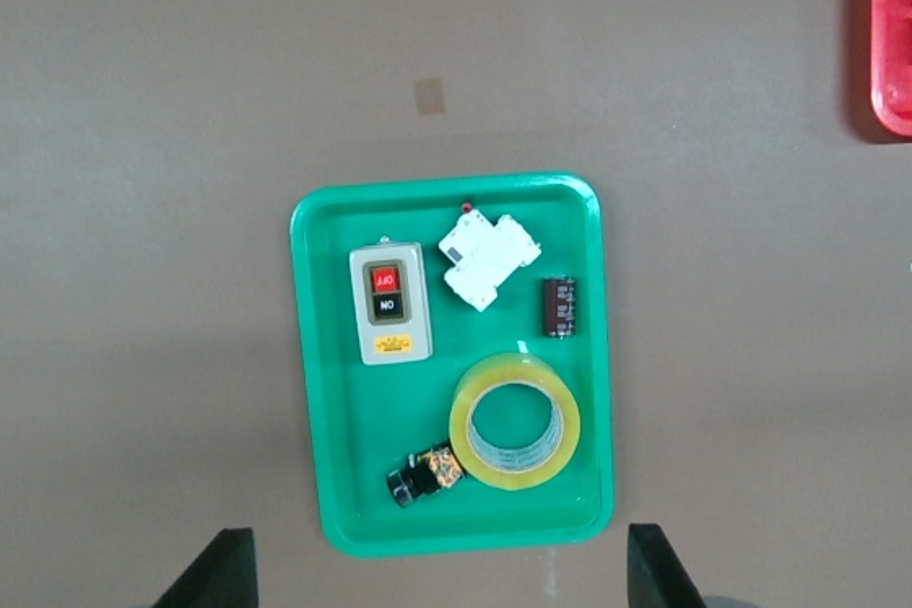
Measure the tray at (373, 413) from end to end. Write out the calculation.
True size ≈ 33.2 cm
Edges: (442, 181), (468, 549)
Size in the image = √((468 - 442)² + (549 - 181)²) = 369 px
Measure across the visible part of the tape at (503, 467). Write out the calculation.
True size ≈ 10.9 cm
Edges: (451, 421), (579, 421)
Size in the image = 579 - 451 = 128 px
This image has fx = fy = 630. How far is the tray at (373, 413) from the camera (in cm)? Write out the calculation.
Depth = focal length × true size / size in the image = 630 × 33.2 / 369 = 56.7 cm
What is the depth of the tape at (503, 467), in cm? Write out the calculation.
Depth = focal length × true size / size in the image = 630 × 10.9 / 128 = 53.6 cm
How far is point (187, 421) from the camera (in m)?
0.58
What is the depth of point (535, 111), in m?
0.55
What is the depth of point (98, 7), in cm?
53.2
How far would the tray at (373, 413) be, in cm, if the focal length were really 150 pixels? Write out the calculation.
Depth = focal length × true size / size in the image = 150 × 33.2 / 369 = 13.5 cm
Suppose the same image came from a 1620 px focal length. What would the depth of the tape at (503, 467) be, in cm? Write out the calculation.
Depth = focal length × true size / size in the image = 1620 × 10.9 / 128 = 138.0 cm
